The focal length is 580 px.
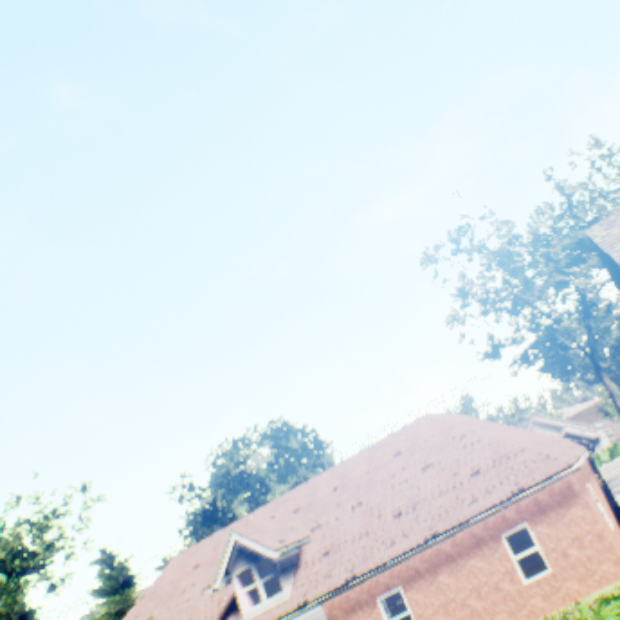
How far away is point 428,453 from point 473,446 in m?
2.26

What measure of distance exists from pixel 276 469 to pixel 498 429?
18.2 metres

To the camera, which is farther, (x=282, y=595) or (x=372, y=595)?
(x=282, y=595)

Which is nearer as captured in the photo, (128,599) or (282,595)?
(282,595)

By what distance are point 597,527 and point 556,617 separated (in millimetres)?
2912

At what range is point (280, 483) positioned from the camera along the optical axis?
126 feet

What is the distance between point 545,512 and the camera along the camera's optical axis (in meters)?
19.1

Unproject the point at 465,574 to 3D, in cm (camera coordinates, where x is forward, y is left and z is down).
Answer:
(2010, -535, 875)

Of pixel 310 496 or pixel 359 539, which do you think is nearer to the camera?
pixel 359 539

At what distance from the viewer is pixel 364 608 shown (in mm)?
21655

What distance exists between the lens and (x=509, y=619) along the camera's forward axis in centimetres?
1925

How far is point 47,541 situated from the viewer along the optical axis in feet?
192

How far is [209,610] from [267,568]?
6675 millimetres

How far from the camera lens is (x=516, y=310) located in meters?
36.5

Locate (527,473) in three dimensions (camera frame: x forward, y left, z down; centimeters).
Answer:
(1968, -748, 551)

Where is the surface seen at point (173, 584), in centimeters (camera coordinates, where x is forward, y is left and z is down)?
(2990, 600, 1248)

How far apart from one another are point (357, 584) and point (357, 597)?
40cm

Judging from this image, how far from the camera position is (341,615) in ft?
72.3

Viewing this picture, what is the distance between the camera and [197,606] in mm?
27136

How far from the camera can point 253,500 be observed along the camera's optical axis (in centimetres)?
3945

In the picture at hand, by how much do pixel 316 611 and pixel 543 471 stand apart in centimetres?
974

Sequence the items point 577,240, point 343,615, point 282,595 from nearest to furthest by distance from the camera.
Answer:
point 343,615
point 282,595
point 577,240

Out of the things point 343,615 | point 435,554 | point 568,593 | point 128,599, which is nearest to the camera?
point 568,593
